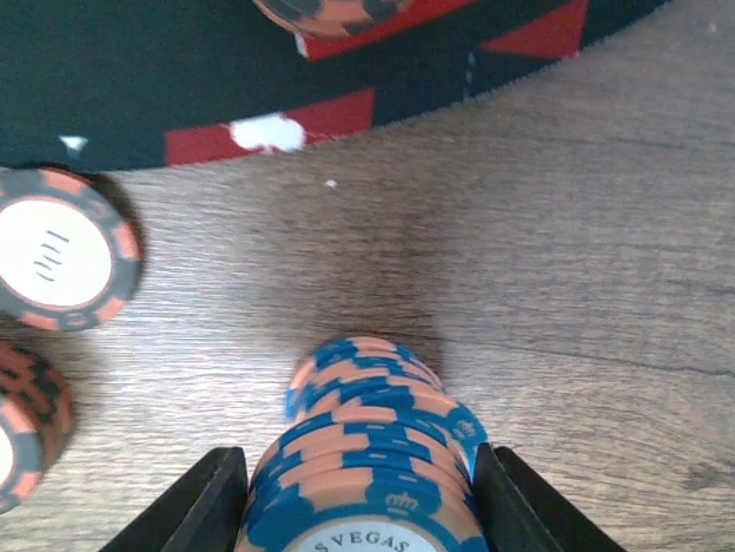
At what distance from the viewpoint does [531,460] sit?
150mm

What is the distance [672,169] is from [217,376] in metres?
0.122

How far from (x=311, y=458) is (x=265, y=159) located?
0.231 feet

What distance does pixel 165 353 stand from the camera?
0.135 metres

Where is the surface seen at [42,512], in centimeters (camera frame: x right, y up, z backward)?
(-9.3, -6.8, -14.9)

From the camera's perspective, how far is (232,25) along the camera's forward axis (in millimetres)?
111

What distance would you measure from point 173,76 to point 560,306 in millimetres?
105

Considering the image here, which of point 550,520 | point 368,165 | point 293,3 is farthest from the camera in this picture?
point 368,165

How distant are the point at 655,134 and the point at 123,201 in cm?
12.3

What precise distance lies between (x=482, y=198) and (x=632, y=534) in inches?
4.45

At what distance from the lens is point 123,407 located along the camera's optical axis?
0.458 ft

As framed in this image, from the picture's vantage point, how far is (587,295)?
136 mm

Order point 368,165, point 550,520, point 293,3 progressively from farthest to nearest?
point 368,165 > point 293,3 > point 550,520

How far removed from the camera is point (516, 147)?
124mm

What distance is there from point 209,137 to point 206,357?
55 millimetres

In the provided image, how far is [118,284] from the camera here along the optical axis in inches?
4.96

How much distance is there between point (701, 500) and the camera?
6.18 inches

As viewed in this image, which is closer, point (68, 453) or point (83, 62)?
point (83, 62)

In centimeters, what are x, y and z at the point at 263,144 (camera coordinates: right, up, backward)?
(-2.3, 2.9, -11.8)

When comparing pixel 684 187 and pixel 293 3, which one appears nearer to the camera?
pixel 293 3

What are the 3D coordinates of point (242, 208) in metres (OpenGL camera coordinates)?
(-0.029, 0.016, -0.125)

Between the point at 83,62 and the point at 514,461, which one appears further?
the point at 83,62

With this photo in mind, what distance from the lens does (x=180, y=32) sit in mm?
111
